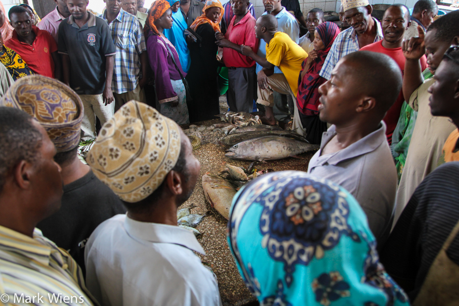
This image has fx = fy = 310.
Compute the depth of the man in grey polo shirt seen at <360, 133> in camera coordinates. Approximately 114.2 cm.
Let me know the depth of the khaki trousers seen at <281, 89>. About 301.6 cm from the camera.
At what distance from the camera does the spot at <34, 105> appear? I'd estimate 104.7 cm.
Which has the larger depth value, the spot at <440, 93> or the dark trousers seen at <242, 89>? The dark trousers seen at <242, 89>, it's more distant.
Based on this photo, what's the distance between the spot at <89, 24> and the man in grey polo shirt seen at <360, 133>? Looks like 233.3 cm.
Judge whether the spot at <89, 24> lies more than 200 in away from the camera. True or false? False
